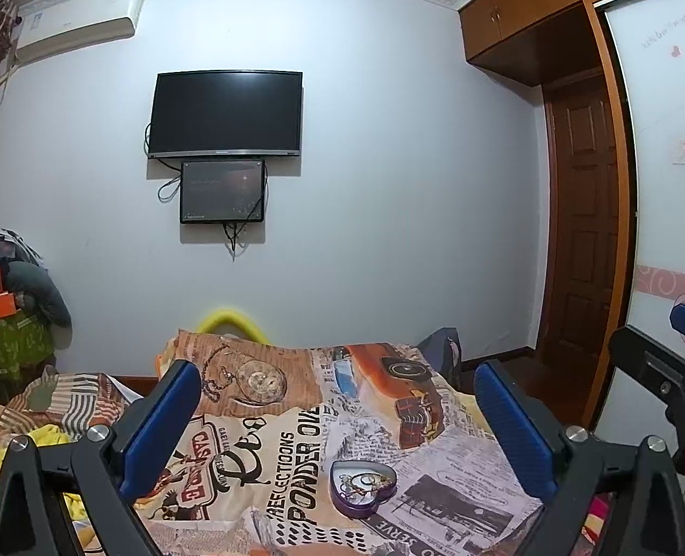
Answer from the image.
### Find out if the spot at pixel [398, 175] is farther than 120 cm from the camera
Yes.

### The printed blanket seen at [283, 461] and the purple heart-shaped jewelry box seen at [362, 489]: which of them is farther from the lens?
Between the purple heart-shaped jewelry box seen at [362, 489] and the printed blanket seen at [283, 461], the one that lies farther from the camera is the printed blanket.

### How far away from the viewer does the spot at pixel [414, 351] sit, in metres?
The z-distance from the camera to the spot at pixel [414, 351] is 1.04 m.

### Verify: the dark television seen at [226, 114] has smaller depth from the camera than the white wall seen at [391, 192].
Yes.

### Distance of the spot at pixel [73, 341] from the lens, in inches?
The camera sees the spot at pixel [73, 341] at a depth of 53 in.

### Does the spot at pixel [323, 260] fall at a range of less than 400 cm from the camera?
Yes.

